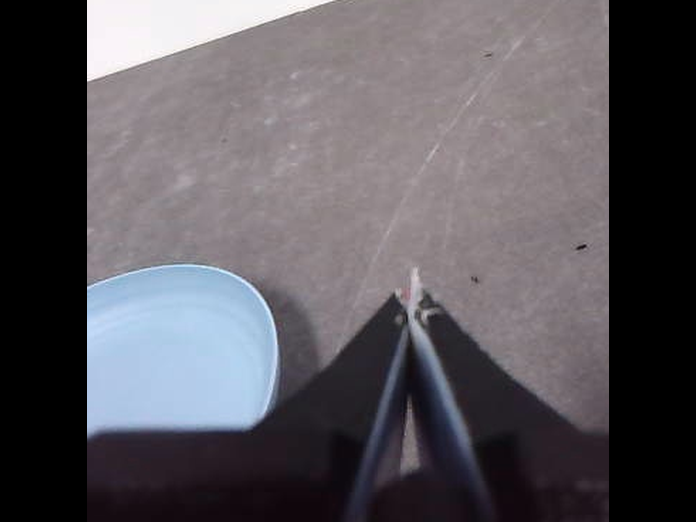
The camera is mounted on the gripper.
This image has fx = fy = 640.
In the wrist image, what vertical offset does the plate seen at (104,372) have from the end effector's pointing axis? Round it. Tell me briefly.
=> Target offset 5 in down.
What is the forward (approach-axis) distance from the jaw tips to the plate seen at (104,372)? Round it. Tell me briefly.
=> 6 in ahead.
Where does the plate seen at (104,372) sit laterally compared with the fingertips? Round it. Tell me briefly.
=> 6 in left.
